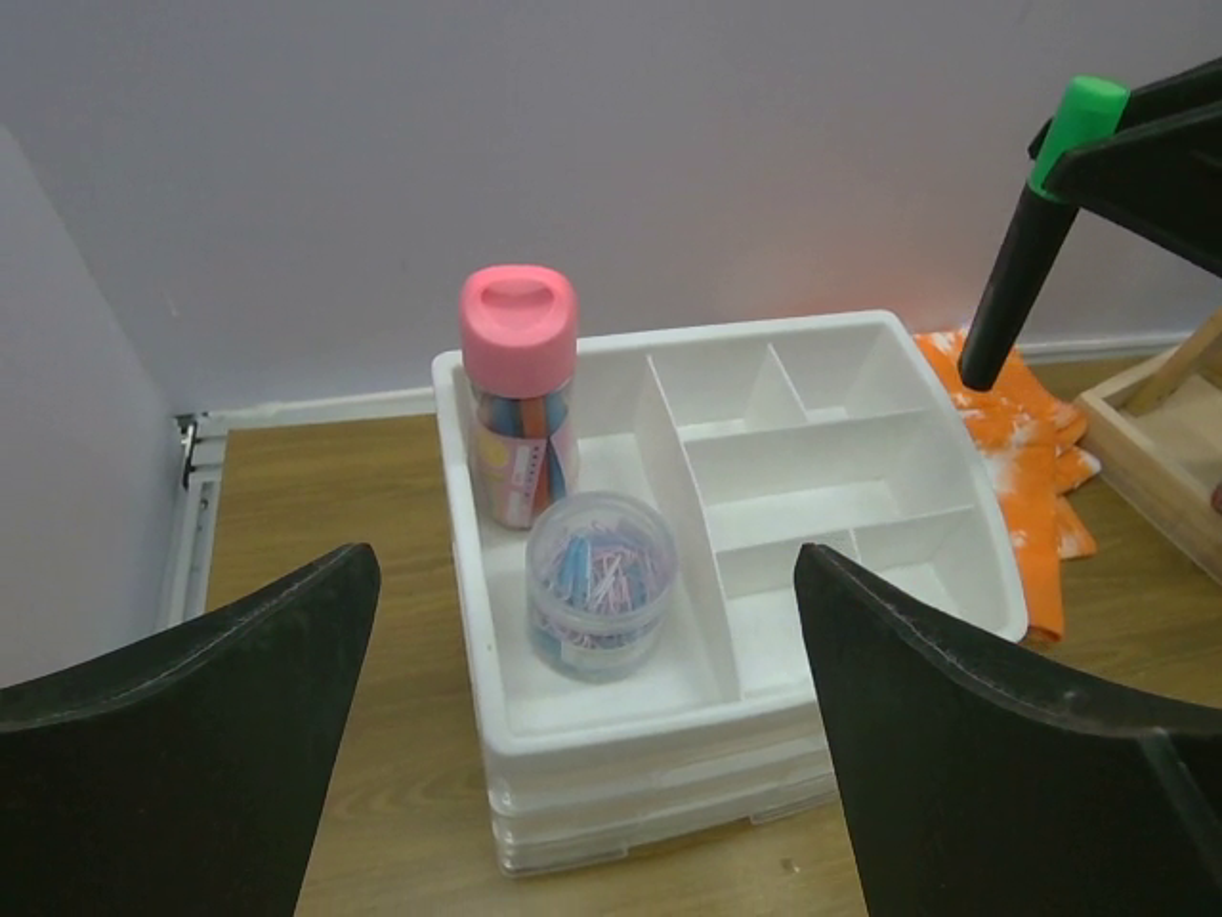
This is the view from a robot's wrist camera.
Check whether the pink-capped bottle measures more than 2 centimeters from side to side. Reply YES or NO. -> YES
Distance of the orange cloth from the lens in centimetres? -> about 63.0 centimeters
